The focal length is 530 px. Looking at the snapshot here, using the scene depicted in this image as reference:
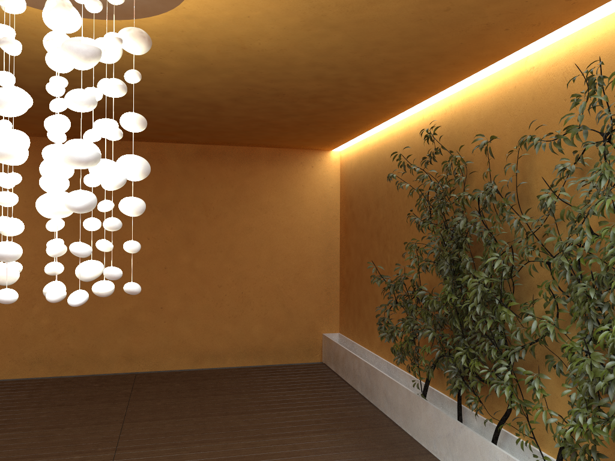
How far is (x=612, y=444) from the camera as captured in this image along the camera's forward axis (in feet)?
9.43

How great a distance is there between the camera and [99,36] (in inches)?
130

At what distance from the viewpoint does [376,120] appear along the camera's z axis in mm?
5632

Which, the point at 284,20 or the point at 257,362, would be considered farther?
the point at 257,362

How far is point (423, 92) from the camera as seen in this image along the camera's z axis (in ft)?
14.8

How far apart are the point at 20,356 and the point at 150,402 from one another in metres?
2.13

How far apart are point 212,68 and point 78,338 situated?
4.42m

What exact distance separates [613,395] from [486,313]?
1.15 m

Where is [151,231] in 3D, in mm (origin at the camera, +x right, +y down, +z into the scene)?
(-2042, 12, 6977)

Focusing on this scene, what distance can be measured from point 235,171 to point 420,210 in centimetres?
330

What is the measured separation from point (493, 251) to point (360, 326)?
3403 mm

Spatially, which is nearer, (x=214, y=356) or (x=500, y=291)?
(x=500, y=291)

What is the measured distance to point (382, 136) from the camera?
19.9 ft

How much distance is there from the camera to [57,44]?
7.76 feet

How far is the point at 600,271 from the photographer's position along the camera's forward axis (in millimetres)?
2969

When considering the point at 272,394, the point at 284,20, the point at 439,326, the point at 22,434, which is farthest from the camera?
the point at 272,394

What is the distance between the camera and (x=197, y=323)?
7.11m

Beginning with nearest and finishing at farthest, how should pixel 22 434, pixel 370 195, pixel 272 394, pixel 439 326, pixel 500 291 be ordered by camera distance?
1. pixel 500 291
2. pixel 439 326
3. pixel 22 434
4. pixel 272 394
5. pixel 370 195

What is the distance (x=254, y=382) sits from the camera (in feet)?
21.0

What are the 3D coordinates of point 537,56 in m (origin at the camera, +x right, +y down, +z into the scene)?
(1.51, -1.14, 3.50)

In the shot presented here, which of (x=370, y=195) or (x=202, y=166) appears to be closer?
(x=370, y=195)

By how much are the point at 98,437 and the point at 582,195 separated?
14.0 ft

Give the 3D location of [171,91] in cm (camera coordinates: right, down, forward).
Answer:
(-116, -118, 453)
